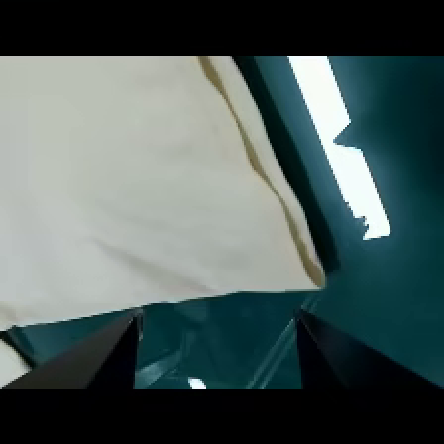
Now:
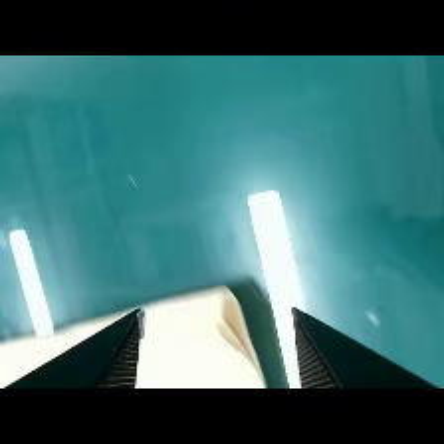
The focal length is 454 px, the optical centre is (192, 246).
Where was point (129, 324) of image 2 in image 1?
on the gripper
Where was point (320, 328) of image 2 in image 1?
on the gripper
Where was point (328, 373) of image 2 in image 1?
on the gripper
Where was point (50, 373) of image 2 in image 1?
on the gripper
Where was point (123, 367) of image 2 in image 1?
on the gripper
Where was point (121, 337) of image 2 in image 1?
on the gripper
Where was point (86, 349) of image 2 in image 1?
on the gripper
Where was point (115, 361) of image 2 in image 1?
on the gripper
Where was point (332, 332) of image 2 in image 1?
on the gripper
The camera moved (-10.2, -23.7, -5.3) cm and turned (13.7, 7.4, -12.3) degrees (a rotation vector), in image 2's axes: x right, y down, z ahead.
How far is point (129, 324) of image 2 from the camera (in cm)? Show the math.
Match in image 1: it moves with the camera, so can't triangulate
Estimated depth ≈ 15.0 cm
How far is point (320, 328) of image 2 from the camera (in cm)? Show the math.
Match in image 1: it moves with the camera, so can't triangulate
Estimated depth ≈ 14.2 cm
